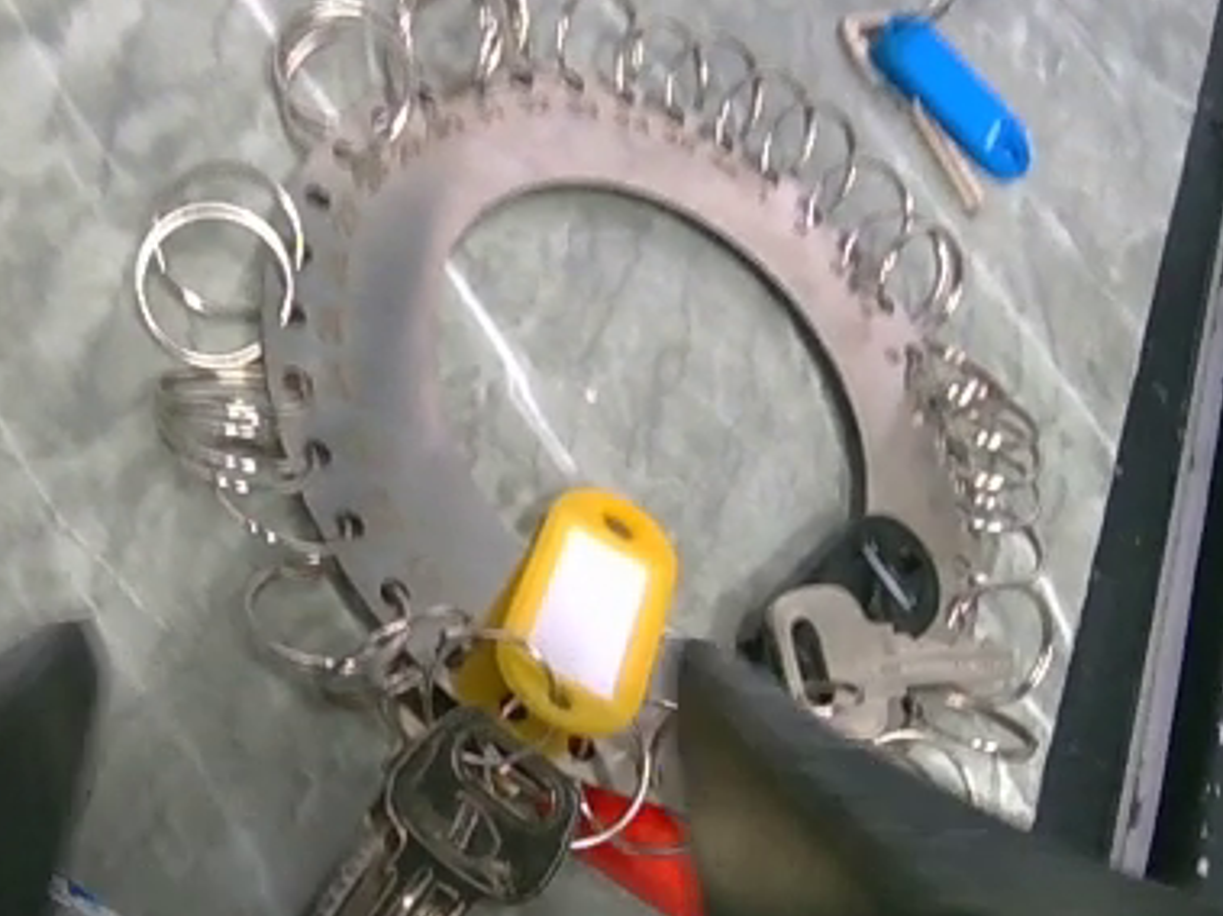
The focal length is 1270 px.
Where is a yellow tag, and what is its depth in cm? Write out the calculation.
Pixel: (579, 617)
Opposite edges: (511, 587), (656, 659)
Size in pixels = sqrt((656 - 511)^2 + (659 - 587)^2) = 162 px
Real size: about 2.3 cm
Distance from the camera = focal length * real size / size in pixels = 1270 * 2.3 / 162 = 18.0 cm
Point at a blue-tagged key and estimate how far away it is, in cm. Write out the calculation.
Pixel: (908, 53)
Opposite edges: (884, 25), (1027, 169)
Size in pixels = sqrt((1027 - 884)^2 + (169 - 25)^2) = 203 px
Real size: about 4.9 cm
Distance from the camera = focal length * real size / size in pixels = 1270 * 4.9 / 203 = 30.7 cm
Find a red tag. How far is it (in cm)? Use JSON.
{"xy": [637, 859], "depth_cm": 18.1}
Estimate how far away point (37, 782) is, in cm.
13.1
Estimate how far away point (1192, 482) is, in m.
0.29
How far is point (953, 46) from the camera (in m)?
0.30
